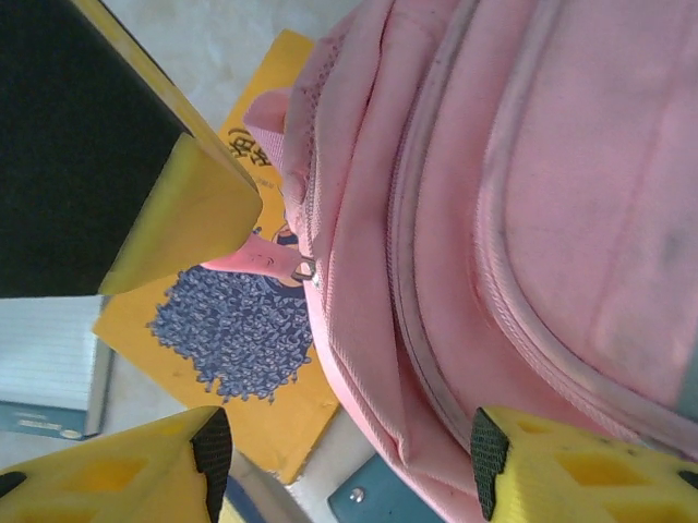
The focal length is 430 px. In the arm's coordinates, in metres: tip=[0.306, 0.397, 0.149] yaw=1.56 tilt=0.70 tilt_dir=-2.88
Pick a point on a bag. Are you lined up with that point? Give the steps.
Bag: at (434, 131)
Spot straight below the gripper: (372, 413)
Error right in the image ~ 0.021 m
Error up in the image ~ 0.084 m
Image right, in the arm's axes = (cos(yaw), sin(yaw)) = (cos(1.56), sin(1.56)) = (0.011, 1.000)
Image up, in the arm's axes = (-sin(yaw), cos(yaw)) = (-1.000, 0.011)
Move = error right * image right + error up * image up = 0.021 * (0.011, 1.000) + 0.084 * (-1.000, 0.011) = (-0.084, 0.022) m
Target = tip + move = (0.306, 0.397) + (-0.084, 0.022) = (0.222, 0.419) m
Distance to move = sqrt((-0.084)**2 + 0.022**2) = 0.087 m
Lined up (within 0.02 m)? 0.087 >= 0.02, so no
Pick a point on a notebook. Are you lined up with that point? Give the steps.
Notebook: at (55, 364)
Spot straight below the gripper: (372, 413)
Error right in the image ~ -0.205 m
Error up in the image ~ 0.014 m
Image right, in the arm's axes = (cos(yaw), sin(yaw)) = (cos(1.56), sin(1.56)) = (0.011, 1.000)
Image up, in the arm's axes = (-sin(yaw), cos(yaw)) = (-1.000, 0.011)
Move = error right * image right + error up * image up = -0.205 * (0.011, 1.000) + 0.014 * (-1.000, 0.011) = (-0.016, -0.205) m
Target = tip + move = (0.306, 0.397) + (-0.016, -0.205) = (0.290, 0.192) m
Distance to move = sqrt((-0.016)**2 + (-0.205)**2) = 0.206 m
Lined up (within 0.02 m)? 0.206 >= 0.02, so no
